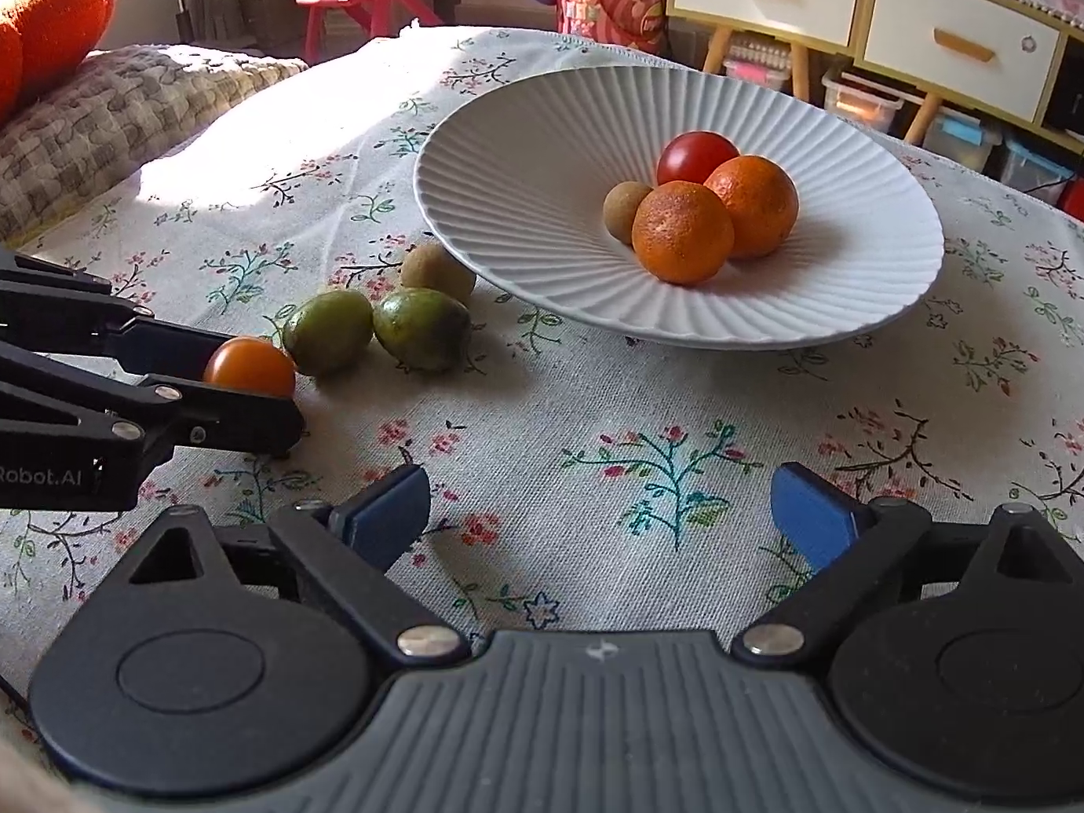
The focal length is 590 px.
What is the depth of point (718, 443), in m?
0.173
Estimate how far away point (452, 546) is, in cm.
14.7
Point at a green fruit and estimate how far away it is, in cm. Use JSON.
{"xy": [327, 334], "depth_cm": 17.8}
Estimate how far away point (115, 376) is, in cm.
17.6
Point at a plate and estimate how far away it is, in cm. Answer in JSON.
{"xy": [515, 177], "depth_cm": 23.9}
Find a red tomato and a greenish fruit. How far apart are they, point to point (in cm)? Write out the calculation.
Red tomato: at (244, 362), depth ≈ 15.3 cm
Greenish fruit: at (428, 266), depth ≈ 19.9 cm
Gap across the image ≈ 5.7 cm
Depth gap = 19.9 - 15.3 = 4.6 cm
Straight-line distance = √(gap across the image² + depth gap²) = √(5.7² + 4.6²) = 7.3 cm
